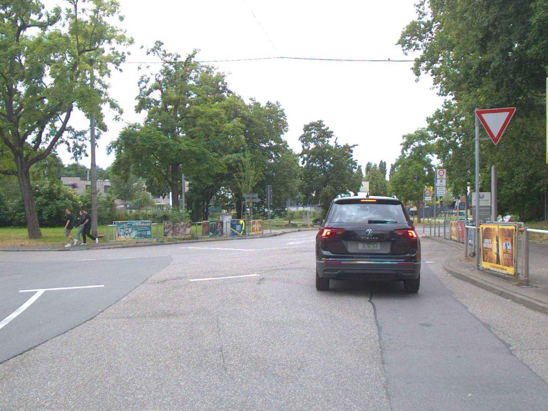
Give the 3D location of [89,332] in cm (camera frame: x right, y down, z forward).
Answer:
(-217, 143, 697)

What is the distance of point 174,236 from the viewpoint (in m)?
31.3

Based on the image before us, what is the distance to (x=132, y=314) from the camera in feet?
27.0

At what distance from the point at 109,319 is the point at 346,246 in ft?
12.6

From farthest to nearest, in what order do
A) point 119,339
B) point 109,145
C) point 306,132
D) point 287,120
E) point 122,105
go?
point 306,132 → point 287,120 → point 109,145 → point 122,105 → point 119,339

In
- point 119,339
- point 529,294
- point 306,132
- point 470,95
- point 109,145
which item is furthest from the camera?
point 306,132

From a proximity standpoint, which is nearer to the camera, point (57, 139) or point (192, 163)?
point (57, 139)

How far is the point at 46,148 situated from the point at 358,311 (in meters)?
30.8

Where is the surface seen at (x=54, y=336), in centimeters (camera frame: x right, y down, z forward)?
(-253, 144, 684)

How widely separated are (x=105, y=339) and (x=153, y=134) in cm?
3001

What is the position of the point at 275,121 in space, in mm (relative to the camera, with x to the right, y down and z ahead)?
(222, -7890, 57816)

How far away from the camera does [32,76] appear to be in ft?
99.8

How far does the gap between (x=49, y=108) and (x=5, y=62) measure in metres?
5.51

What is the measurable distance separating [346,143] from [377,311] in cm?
6054

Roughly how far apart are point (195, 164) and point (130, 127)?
4396 mm

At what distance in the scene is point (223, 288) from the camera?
10413 mm

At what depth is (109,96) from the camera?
2967cm

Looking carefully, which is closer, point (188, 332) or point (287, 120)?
point (188, 332)

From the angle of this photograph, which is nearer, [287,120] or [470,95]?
[470,95]

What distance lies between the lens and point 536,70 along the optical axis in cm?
2043

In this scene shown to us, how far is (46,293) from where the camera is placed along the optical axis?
10.5 meters

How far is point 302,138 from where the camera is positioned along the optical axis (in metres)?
71.9

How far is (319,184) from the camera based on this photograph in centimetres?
6825
